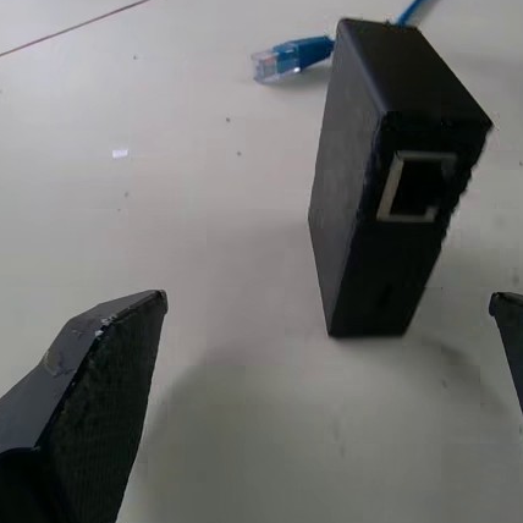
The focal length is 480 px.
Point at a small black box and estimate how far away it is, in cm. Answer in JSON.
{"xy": [402, 136], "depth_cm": 7.8}
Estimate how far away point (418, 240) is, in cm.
9.1
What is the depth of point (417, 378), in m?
0.110
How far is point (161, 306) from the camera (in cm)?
10.0
